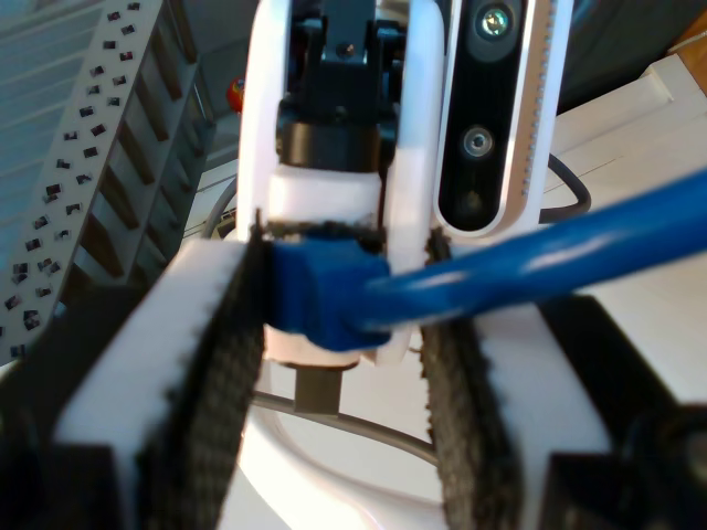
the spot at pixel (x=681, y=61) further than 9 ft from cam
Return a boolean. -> False
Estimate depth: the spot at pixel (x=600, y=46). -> 4.9 ft
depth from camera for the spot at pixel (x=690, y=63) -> 6.3 ft
